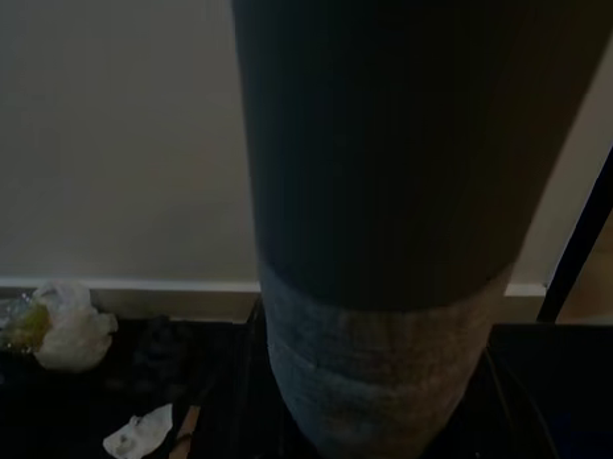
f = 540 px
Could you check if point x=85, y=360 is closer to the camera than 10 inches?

no

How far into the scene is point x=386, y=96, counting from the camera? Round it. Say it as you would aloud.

two inches

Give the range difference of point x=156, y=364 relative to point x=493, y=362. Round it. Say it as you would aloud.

twenty-nine inches

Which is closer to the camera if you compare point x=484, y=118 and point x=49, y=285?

point x=484, y=118

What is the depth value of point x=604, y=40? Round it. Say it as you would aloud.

two inches

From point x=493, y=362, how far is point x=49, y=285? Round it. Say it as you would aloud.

thirty-four inches

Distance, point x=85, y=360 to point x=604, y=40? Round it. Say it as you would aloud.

thirty-five inches

